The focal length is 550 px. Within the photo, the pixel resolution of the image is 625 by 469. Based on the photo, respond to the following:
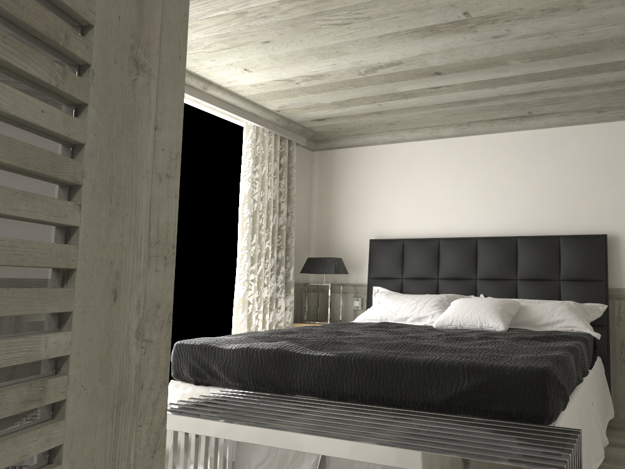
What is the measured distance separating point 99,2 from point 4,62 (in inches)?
9.7

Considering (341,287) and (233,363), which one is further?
(341,287)

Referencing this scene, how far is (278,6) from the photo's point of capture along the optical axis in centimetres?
335

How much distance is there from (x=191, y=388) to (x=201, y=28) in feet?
7.49

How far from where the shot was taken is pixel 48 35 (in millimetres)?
850

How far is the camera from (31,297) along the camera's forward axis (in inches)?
32.5

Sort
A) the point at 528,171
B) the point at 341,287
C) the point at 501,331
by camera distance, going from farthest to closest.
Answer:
the point at 341,287, the point at 528,171, the point at 501,331

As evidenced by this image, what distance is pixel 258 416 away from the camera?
2.45m

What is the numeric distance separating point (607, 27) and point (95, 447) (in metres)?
3.58

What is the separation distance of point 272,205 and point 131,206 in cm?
459

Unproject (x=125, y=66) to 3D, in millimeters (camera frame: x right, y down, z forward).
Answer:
(-329, -300, 1041)

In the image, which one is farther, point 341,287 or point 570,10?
point 341,287

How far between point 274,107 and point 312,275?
203 cm

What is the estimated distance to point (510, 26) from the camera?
10.9 ft

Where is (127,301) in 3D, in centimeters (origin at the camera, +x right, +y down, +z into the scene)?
(-33, 12, 105)

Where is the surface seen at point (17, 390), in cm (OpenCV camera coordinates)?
(-39, 21, 80)

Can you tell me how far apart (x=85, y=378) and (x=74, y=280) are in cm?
16

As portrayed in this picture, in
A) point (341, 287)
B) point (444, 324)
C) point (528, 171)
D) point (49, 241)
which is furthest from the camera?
point (341, 287)

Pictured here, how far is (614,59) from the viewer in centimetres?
369

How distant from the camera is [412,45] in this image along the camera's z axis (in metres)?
3.73

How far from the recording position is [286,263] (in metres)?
5.86

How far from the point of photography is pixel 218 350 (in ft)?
10.7

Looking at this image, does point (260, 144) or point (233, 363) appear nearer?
point (233, 363)
